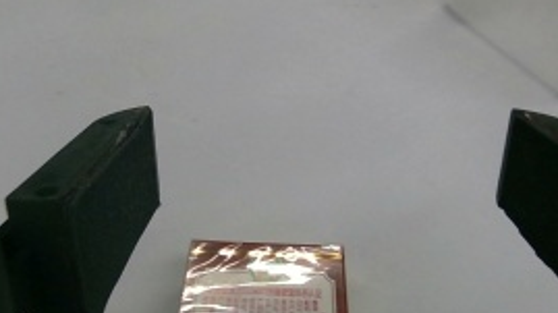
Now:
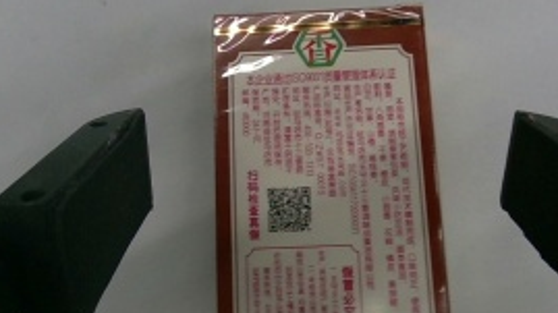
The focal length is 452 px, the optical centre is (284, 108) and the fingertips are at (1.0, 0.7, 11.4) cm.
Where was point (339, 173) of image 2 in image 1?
out of view
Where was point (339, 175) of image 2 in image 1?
out of view
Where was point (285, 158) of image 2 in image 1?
out of view
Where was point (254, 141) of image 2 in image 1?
out of view
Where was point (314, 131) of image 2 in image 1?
out of view
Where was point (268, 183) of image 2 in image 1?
out of view
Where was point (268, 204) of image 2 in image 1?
out of view
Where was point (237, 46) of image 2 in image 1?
[204, 262]
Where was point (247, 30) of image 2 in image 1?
[214, 250]
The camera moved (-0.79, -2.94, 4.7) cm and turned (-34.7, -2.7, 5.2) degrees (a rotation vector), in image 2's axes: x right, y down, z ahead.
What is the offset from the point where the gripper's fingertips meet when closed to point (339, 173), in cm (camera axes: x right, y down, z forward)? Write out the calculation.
In image 1: out of view, so can't triangulate
Depth ≈ 12.0 cm
Right of the camera = (x - centre x) · depth / focal length = (339 - 284) · 12.0 / 452 = 1.5 cm
Down from the camera = (y - centre y) · depth / focal length = (173 - 108) · 12.0 / 452 = 1.7 cm
From the fingertips = (right, down, depth) - fingertips = (1.5, 1.7, 12.0) - (1.0, 0.7, 11.4) = (0.5, 1.0, 0.6) cm
If I closed now, would that point be between the fingertips? maybe
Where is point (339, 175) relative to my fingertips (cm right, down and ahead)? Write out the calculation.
In image 1: out of view, so can't triangulate
Depth ≈ 12.0 cm
Right of the camera = (x - centre x) · depth / focal length = (339 - 284) · 12.0 / 452 = 1.5 cm
Down from the camera = (y - centre y) · depth / focal length = (175 - 108) · 12.0 / 452 = 1.8 cm
From the fingertips = (right, down, depth) - fingertips = (1.5, 1.8, 12.0) - (1.0, 0.7, 11.4) = (0.5, 1.1, 0.6) cm
If I closed now, would that point be between the fingertips? maybe
